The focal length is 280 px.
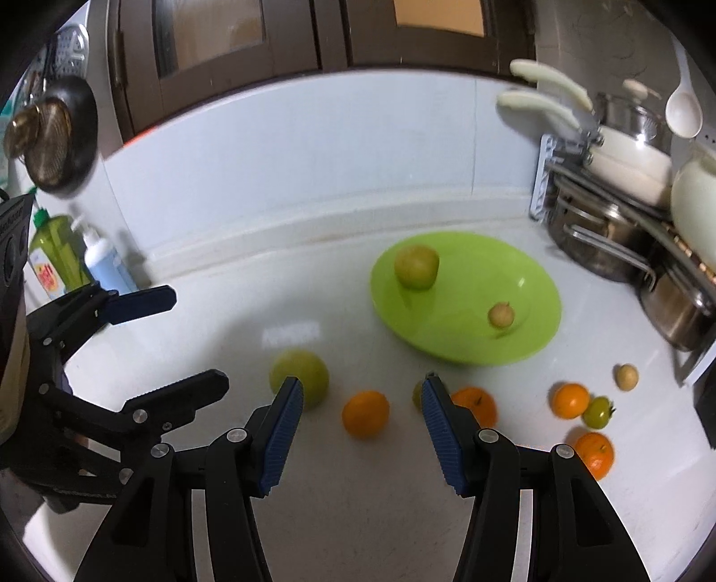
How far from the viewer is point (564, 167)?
11.79 inches

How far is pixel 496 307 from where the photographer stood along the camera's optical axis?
0.251 m

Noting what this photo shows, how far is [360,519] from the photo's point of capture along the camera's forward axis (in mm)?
150

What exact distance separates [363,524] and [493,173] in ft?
1.646

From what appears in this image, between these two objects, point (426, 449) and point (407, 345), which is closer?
point (426, 449)

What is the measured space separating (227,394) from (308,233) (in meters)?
0.267

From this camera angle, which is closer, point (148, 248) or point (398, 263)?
point (398, 263)

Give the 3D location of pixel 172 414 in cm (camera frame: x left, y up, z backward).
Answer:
(8.3, -4.7, -9.3)

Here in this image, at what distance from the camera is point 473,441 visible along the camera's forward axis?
2.90 inches

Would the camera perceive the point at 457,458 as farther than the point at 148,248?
No

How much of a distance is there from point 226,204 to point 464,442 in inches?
16.75

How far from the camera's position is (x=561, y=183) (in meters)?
0.303

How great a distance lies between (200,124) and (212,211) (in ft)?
0.464

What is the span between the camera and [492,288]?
0.301 metres

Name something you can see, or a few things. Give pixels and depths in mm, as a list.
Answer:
- orange [365, 412]: 186 mm
- green plate [528, 278]: 296 mm

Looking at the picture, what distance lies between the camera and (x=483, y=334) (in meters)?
0.252

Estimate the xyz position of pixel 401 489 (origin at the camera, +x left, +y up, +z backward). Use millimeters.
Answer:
(-28, -130, -164)

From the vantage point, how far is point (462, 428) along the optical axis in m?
0.080
